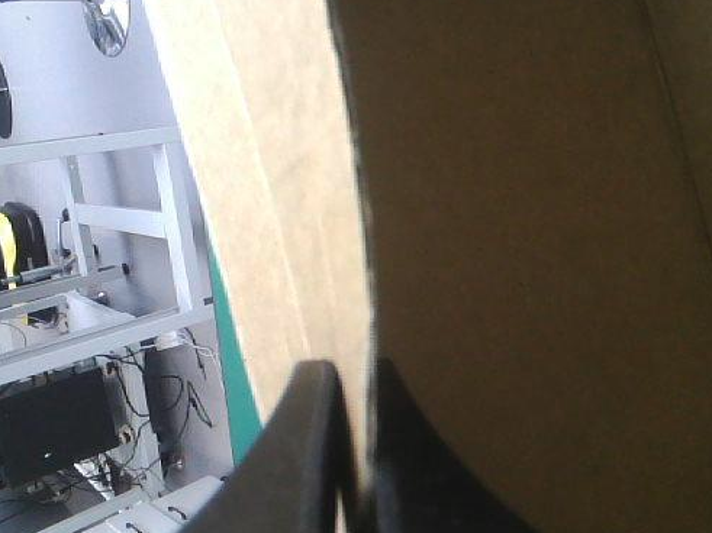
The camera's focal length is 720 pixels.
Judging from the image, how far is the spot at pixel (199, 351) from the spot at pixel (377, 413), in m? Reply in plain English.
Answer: Measured point to point, the spot at pixel (199, 351) and the spot at pixel (377, 413) are 2.59 m apart.
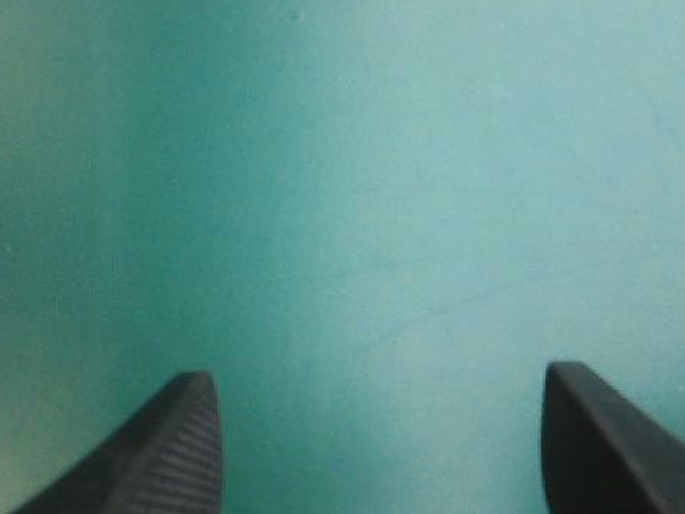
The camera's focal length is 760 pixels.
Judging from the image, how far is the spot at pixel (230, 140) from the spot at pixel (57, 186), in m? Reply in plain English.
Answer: Measured point to point, the spot at pixel (230, 140) and the spot at pixel (57, 186) are 0.06 m apart.
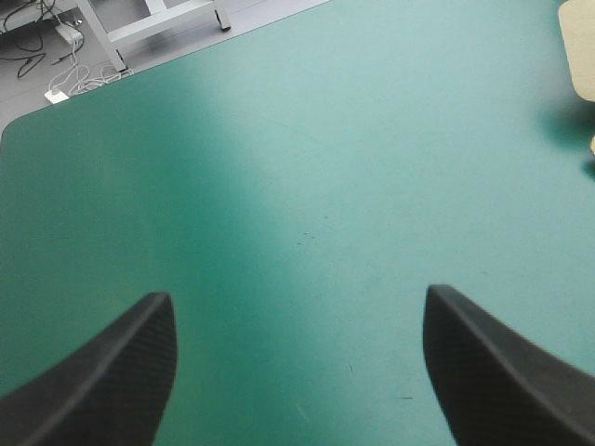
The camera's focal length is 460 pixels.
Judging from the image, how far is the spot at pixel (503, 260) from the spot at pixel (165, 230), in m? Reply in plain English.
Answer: Measured point to point, the spot at pixel (503, 260) and the spot at pixel (165, 230) are 0.35 m apart.
